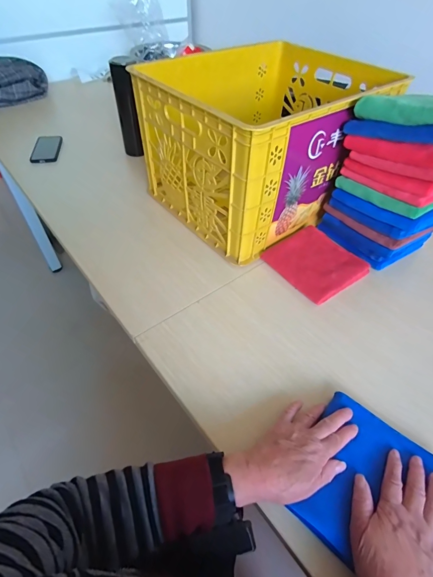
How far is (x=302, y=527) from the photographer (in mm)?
371

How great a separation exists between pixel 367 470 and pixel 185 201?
1.970 ft

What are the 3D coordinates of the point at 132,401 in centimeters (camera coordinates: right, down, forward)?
(-58.3, 78.4, 221.9)

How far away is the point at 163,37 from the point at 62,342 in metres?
1.852

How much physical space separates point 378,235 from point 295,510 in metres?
0.503

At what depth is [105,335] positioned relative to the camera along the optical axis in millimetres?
2191

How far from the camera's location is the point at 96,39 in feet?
4.806

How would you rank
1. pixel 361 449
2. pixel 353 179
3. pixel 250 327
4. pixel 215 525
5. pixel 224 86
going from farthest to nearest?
pixel 224 86 → pixel 353 179 → pixel 250 327 → pixel 361 449 → pixel 215 525

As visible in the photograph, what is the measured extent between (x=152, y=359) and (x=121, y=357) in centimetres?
184.4

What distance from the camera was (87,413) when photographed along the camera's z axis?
2197 mm

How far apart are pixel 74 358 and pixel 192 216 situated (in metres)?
1.808

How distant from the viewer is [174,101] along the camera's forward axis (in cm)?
59.2

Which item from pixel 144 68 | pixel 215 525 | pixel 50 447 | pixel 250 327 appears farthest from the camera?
pixel 50 447

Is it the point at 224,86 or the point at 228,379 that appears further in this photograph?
the point at 224,86

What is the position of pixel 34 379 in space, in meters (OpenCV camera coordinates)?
(-1.205, 0.602, 2.114)

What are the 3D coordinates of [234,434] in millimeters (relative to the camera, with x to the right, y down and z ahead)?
(24, 203, 442)

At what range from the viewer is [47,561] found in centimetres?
24.0

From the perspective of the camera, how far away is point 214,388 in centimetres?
49.5

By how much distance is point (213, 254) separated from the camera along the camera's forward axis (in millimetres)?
706

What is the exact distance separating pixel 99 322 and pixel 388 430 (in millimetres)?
1999

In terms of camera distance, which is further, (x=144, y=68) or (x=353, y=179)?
(x=144, y=68)

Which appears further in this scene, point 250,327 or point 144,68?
point 144,68

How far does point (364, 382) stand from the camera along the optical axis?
1.687 feet
